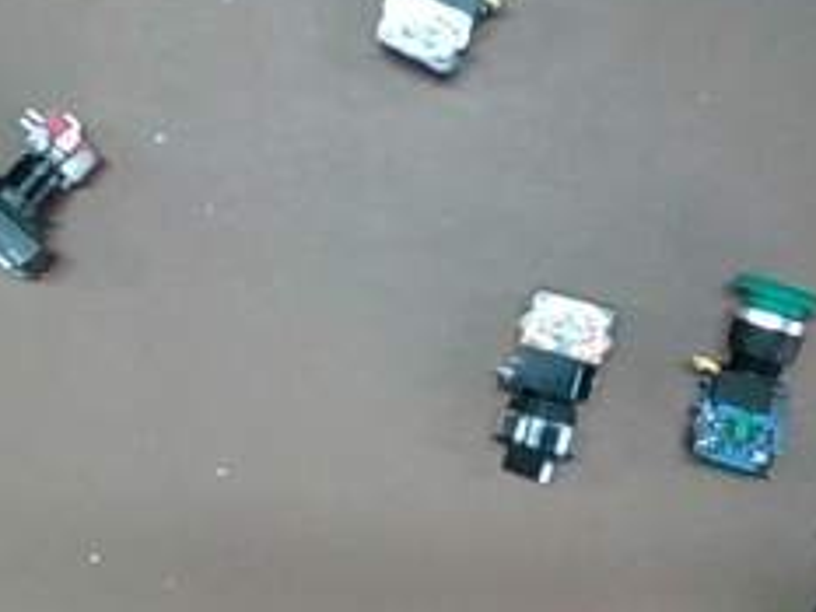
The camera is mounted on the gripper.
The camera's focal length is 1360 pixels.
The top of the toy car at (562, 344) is 0.9 inches above the table.
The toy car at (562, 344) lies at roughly 21.6 inches from the camera.
